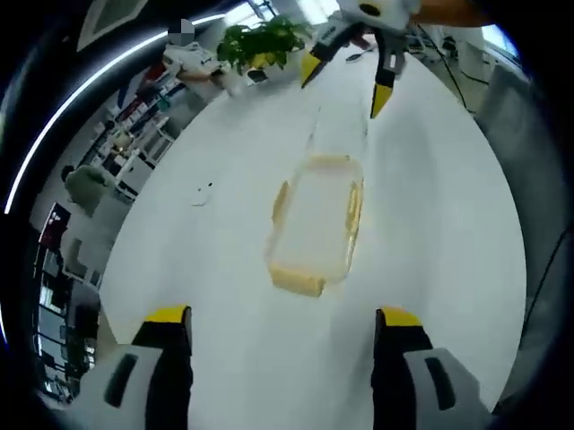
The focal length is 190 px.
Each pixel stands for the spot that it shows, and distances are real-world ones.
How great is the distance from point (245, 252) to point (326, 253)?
0.115 m

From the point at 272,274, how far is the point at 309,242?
0.198 ft

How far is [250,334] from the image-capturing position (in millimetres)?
199

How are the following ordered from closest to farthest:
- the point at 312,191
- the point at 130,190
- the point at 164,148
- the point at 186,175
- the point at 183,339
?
the point at 183,339, the point at 312,191, the point at 186,175, the point at 130,190, the point at 164,148

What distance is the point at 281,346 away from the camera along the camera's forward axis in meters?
0.179

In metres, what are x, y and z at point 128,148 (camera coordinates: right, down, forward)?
(-2.795, -1.335, 2.354)

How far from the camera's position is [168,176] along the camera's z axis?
0.583 meters

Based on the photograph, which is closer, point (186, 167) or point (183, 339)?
point (183, 339)

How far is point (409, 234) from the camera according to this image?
0.593 ft

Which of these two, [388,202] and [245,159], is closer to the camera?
[388,202]

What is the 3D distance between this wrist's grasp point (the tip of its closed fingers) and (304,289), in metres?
0.084

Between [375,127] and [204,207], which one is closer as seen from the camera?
[375,127]

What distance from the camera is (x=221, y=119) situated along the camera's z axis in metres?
0.634

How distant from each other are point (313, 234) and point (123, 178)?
2.856 meters

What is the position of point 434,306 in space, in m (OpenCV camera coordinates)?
(0.152, 0.086, 0.131)

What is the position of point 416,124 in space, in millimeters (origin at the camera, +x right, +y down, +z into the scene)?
(242, -179, 247)

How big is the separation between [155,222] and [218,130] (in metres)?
0.369

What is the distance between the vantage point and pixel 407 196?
0.202 m

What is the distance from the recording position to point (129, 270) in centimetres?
41.5

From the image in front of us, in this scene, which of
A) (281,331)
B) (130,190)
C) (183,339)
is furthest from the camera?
(130,190)

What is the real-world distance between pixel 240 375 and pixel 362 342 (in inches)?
5.99

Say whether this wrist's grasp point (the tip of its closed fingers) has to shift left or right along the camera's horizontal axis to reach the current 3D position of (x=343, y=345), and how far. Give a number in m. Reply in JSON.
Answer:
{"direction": "right", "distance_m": 0.062}

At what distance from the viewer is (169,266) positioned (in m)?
0.328

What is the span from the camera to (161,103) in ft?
8.481

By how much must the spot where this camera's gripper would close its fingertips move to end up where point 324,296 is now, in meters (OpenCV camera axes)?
(0.046, 0.030, 0.066)

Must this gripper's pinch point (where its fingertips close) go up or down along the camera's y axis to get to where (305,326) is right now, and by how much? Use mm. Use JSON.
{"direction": "down", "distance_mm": 62}

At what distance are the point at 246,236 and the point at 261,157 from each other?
177 mm
